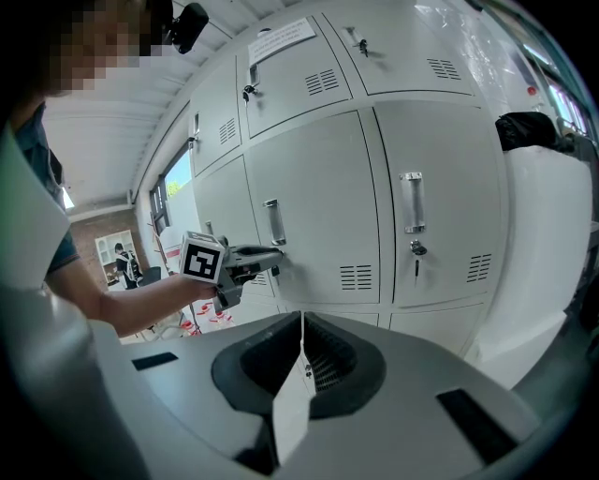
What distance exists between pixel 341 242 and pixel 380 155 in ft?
0.65

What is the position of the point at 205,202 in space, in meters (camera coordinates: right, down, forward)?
(-0.348, -0.139, 0.452)

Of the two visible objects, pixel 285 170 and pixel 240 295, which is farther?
pixel 285 170

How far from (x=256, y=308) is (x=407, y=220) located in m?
0.53

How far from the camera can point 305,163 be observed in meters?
0.29

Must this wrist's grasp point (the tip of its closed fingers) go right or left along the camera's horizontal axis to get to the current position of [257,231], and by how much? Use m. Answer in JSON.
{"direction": "left", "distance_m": 0.112}

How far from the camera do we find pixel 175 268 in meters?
1.18

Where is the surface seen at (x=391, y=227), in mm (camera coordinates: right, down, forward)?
(183, -25, 255)

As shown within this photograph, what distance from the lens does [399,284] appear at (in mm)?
268

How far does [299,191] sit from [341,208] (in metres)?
0.10

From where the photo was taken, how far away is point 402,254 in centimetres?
25.2

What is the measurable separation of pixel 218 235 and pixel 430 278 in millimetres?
619

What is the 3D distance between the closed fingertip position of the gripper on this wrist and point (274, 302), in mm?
363

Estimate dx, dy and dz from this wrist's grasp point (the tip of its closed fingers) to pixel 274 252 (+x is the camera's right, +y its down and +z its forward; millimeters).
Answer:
(-50, -25, 200)

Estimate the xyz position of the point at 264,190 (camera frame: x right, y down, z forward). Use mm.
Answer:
(-92, -125, 343)

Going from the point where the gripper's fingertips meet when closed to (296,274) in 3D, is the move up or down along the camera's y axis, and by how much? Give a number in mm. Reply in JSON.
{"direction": "down", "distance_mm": 38}

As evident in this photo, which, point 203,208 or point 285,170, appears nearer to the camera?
point 285,170

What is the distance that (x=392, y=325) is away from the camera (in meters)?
0.30

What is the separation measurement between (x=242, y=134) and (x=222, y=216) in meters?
0.26

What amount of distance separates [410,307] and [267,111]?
60.8 cm

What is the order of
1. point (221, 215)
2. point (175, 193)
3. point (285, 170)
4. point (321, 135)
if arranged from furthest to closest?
point (175, 193) > point (221, 215) > point (285, 170) > point (321, 135)

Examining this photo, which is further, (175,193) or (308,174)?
(175,193)

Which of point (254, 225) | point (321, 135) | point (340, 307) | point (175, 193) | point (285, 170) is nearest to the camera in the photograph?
point (321, 135)

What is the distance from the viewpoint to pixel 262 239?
1.257 feet

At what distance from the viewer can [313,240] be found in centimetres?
32.4

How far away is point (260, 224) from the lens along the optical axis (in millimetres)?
374

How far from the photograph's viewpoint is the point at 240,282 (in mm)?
275
